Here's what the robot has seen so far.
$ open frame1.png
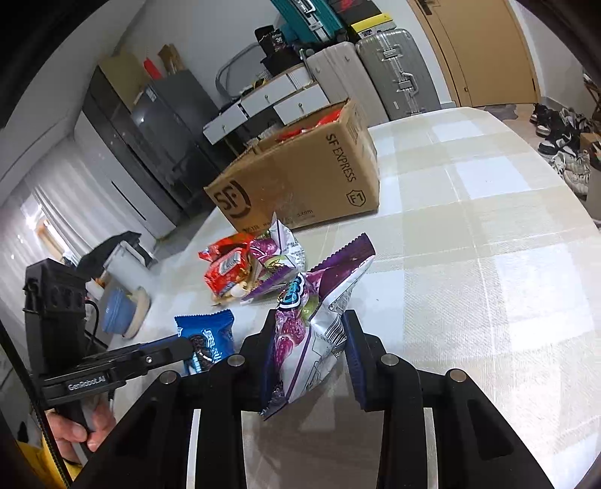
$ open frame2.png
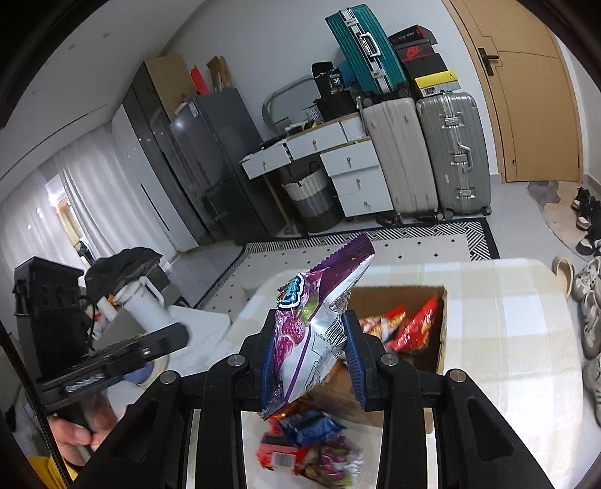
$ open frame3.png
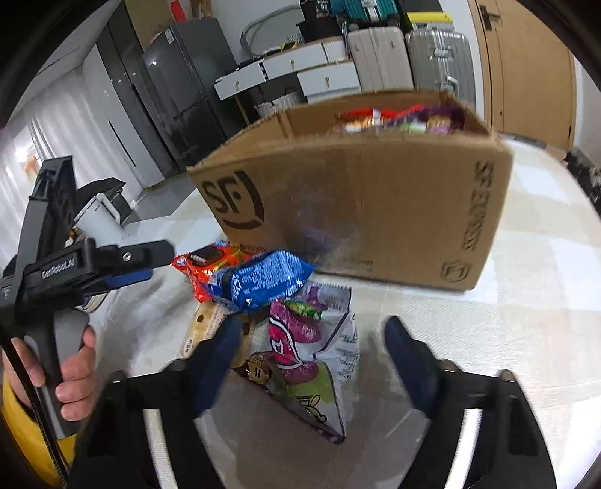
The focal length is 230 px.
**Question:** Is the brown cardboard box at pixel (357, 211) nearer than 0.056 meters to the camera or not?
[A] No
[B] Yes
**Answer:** A

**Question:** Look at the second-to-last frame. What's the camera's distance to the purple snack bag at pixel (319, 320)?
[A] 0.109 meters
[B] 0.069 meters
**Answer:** A

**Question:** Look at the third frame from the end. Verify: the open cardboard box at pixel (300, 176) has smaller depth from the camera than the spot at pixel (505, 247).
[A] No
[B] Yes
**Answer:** A

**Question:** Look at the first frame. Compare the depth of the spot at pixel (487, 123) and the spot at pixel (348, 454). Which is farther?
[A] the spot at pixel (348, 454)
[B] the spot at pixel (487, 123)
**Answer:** B

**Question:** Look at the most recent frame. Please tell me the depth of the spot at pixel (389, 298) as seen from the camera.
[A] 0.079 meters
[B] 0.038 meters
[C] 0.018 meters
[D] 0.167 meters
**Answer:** D

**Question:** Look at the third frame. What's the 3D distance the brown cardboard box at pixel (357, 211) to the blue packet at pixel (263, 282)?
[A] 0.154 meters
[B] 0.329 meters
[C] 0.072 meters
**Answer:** C

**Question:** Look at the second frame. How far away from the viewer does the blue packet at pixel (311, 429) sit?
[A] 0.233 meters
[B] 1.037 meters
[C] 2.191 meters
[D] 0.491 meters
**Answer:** A

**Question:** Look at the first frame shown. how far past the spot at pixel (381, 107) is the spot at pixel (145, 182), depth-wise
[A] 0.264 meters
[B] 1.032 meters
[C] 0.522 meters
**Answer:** B

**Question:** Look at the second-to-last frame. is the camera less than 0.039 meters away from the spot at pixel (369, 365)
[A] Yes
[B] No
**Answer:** B

